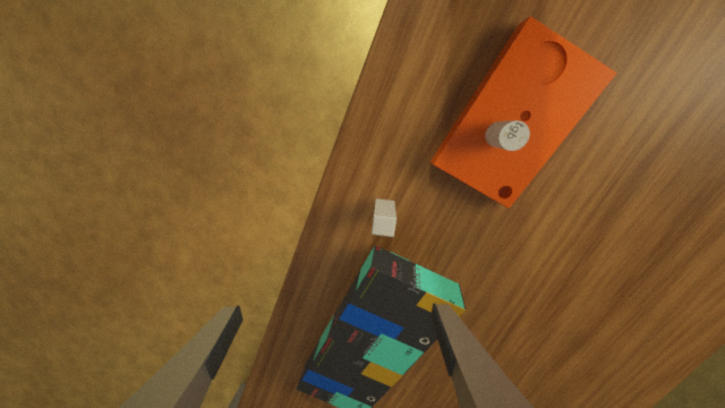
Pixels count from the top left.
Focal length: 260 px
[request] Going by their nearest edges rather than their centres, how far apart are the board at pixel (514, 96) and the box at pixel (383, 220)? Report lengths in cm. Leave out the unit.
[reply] 6
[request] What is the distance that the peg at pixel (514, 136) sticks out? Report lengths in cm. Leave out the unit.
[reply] 3
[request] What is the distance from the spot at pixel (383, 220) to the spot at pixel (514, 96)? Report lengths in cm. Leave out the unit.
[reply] 16
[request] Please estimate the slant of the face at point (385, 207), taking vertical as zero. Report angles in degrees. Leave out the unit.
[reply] 0
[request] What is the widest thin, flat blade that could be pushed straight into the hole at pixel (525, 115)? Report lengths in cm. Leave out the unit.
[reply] 1
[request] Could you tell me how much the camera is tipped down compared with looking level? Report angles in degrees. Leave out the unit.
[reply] 72
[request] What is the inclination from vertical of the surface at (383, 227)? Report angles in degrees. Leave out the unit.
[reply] 90
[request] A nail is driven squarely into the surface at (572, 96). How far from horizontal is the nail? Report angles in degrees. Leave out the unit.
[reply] 90
